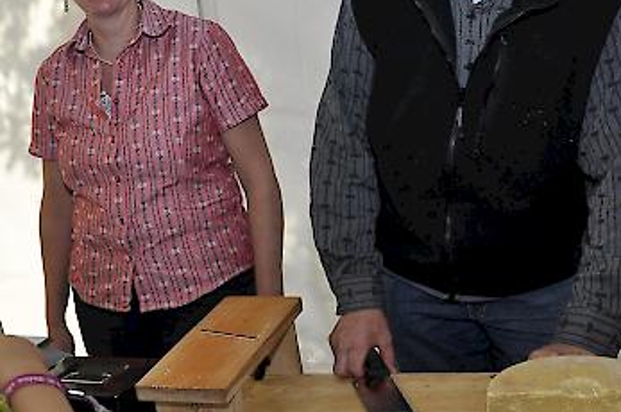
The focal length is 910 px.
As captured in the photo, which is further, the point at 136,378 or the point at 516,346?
the point at 516,346

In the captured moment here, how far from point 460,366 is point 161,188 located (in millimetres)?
821

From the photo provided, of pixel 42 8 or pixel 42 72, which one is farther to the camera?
pixel 42 8

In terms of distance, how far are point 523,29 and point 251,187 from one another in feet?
2.82

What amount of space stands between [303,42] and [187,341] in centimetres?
187

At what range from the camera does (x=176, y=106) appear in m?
2.20

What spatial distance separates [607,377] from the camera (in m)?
1.30

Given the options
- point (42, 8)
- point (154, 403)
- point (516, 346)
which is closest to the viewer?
point (154, 403)

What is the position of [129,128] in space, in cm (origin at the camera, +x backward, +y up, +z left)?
(-220, 19, 44)

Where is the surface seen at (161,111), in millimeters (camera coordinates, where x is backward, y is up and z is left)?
(-2200, 229, 361)

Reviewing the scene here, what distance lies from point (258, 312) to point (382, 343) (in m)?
0.26

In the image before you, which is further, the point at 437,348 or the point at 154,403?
the point at 437,348

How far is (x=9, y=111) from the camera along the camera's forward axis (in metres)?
3.79

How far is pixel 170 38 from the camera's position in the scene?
2250mm

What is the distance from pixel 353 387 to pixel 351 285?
32cm

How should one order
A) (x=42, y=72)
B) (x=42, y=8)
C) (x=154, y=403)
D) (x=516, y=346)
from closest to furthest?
(x=154, y=403), (x=516, y=346), (x=42, y=72), (x=42, y=8)

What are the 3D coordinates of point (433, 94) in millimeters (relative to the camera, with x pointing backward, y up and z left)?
(-1822, 227, -250)

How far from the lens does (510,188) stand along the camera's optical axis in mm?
1824

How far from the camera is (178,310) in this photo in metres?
2.28

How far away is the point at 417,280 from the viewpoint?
1992 mm

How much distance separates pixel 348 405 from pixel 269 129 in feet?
6.41

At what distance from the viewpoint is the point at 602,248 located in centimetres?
177

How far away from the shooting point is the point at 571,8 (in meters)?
1.76
